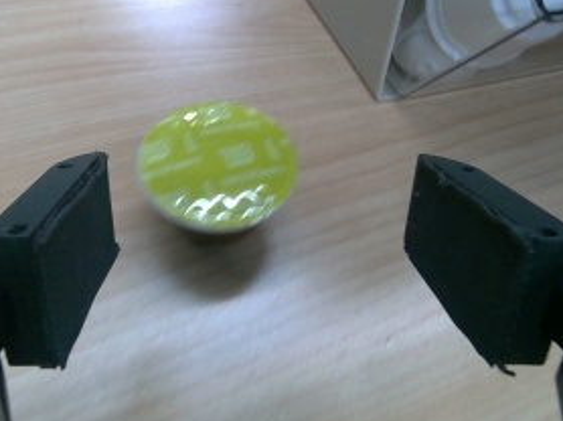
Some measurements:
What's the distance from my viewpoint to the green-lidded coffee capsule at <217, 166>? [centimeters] 14.6
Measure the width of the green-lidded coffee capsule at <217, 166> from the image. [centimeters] 5.2
